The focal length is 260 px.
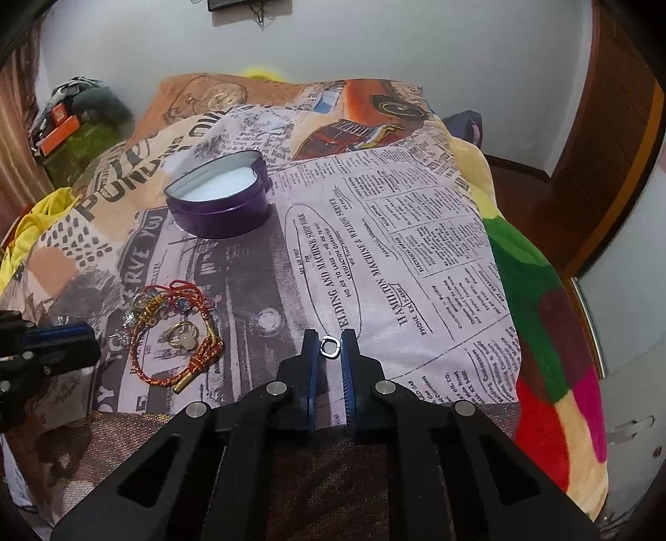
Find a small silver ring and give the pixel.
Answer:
[330,346]

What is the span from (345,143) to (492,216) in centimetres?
19.4

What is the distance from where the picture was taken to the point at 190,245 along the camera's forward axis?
187mm

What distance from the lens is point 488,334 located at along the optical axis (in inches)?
4.46

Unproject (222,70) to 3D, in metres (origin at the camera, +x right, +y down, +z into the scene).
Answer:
(-0.554, -1.107, 0.976)

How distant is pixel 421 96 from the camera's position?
0.53 meters

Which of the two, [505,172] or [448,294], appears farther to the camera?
[505,172]

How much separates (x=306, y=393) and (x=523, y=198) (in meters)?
1.78

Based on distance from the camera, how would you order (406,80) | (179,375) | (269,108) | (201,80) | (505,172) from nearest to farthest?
(179,375) → (269,108) → (201,80) → (406,80) → (505,172)

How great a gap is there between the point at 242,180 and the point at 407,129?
29.3cm

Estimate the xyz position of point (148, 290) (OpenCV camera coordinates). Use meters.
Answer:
(-0.123, 0.011, 0.149)

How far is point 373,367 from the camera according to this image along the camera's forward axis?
0.09 meters

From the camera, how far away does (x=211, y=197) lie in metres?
0.20

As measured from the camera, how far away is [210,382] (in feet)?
0.35

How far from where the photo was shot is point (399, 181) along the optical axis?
0.732 feet

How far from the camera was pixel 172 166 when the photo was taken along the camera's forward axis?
0.24 m

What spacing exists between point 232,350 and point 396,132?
36.0 cm

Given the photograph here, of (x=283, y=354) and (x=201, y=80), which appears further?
(x=201, y=80)
